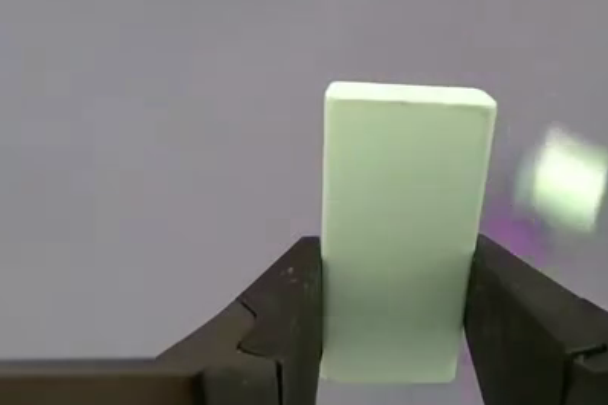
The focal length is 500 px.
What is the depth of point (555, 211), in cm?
22.0
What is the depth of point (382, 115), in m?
0.08
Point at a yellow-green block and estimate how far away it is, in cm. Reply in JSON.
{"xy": [408, 132], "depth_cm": 8.5}
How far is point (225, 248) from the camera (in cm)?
21.9
